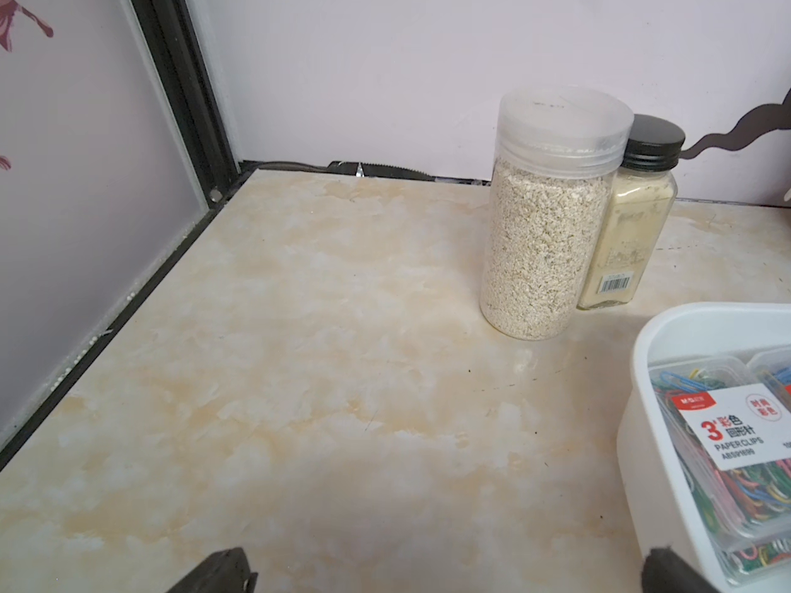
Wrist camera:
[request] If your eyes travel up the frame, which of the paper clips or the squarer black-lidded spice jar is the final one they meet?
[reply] the squarer black-lidded spice jar
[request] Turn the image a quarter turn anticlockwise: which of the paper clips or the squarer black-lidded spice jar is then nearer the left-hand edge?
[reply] the squarer black-lidded spice jar
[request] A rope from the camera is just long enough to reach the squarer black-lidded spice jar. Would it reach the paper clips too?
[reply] yes
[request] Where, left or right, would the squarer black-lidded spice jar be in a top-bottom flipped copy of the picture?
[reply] right
